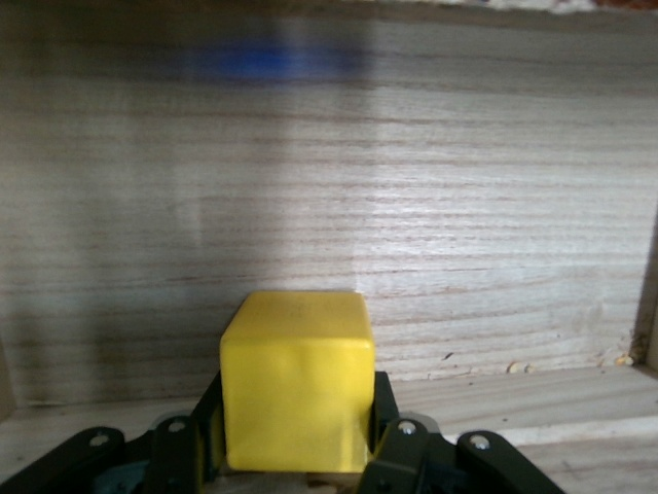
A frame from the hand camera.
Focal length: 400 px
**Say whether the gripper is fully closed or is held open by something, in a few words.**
Partly open, around a block

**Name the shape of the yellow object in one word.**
Cube

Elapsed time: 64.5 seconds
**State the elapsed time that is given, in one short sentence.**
The elapsed time is 64.5 seconds.

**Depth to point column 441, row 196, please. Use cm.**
I'd say 16.4 centimeters.

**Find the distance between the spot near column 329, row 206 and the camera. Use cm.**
16.0 centimeters from the camera.

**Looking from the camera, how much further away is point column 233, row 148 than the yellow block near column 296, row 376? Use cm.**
Looks like 2.5 centimeters.

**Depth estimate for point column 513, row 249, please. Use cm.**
It's roughly 17.3 centimeters from the lens.

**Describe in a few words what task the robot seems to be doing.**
Picking up or placing a yellow block

